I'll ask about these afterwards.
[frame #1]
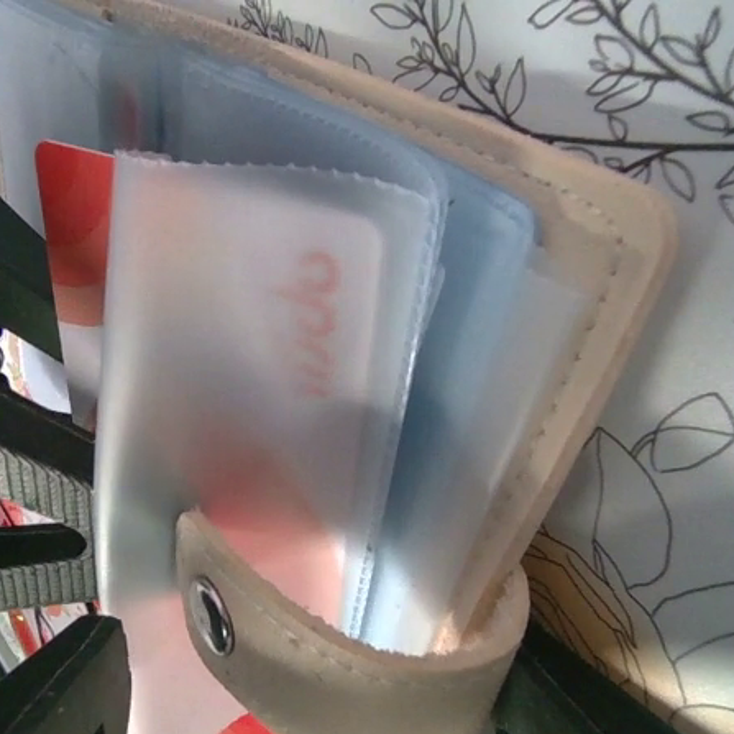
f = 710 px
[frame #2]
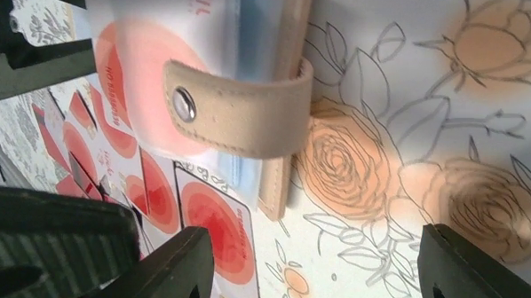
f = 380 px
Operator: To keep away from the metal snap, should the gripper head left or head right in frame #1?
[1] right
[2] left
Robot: 1
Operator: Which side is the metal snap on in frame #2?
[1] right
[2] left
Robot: 2
